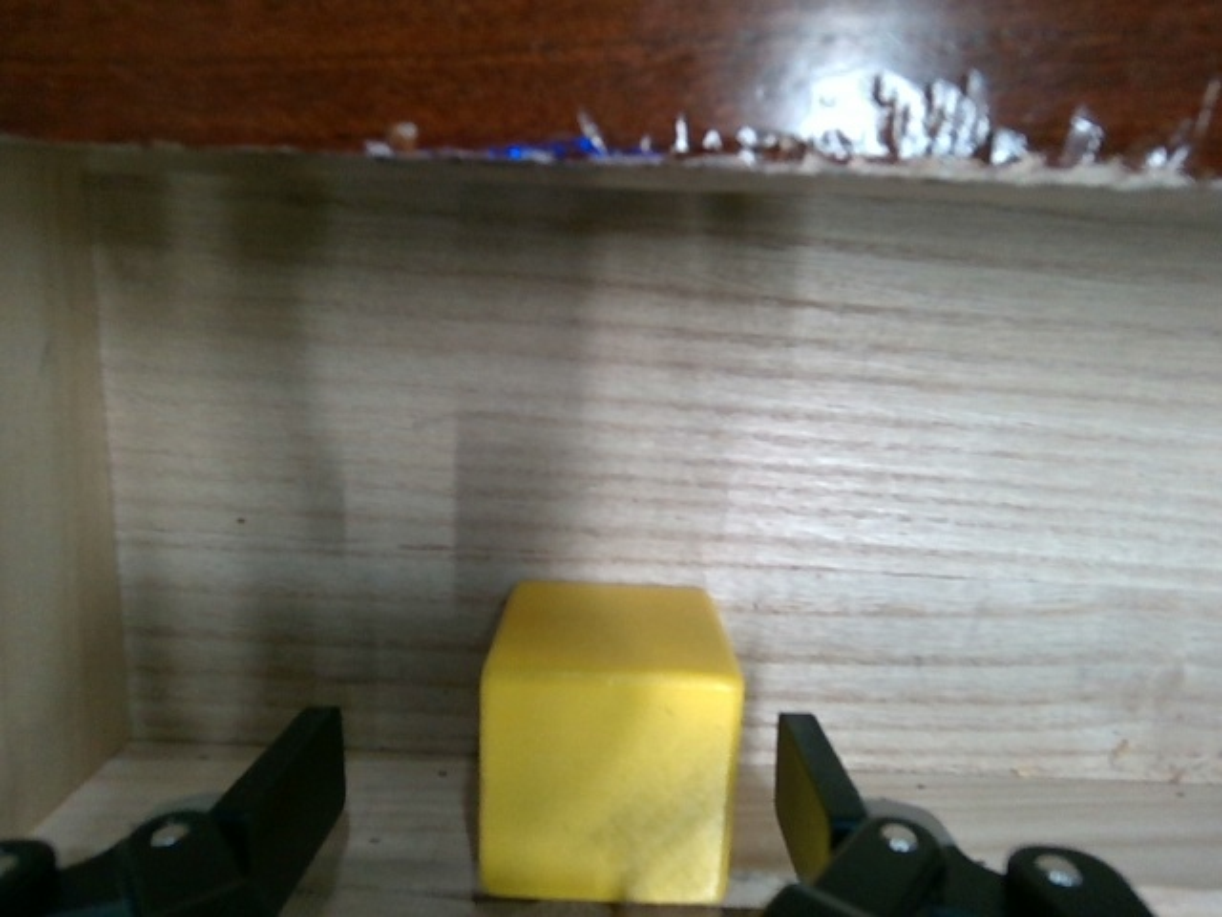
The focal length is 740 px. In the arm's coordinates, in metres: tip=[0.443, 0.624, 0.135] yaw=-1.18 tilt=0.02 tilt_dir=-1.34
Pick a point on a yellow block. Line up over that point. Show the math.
Yellow block: pixel (613, 682)
Spot straight below the gripper: (567, 730)
Error right in the image ≈ 0.010 m
Error up in the image ≈ 0.023 m
Image right, in the arm's axes = (cos(yaw), sin(yaw)) = (cos(-1.18), sin(-1.18)) = (0.381, -0.925)
Image up, in the arm's axes = (-sin(yaw), cos(yaw)) = (0.925, 0.381)
Move = error right × image right + error up × image up = 0.010 × (0.381, -0.925) + 0.023 × (0.925, 0.381) = (0.025, 0.000) m
Goal = tip + move = (0.443, 0.624) + (0.025, 0.000) = (0.468, 0.624) m
Distance to move = √(0.025² + 0.000²) = 0.025 m
Lined up before moving (within 0.02 m)? 0.025 ≥ 0.02, so no
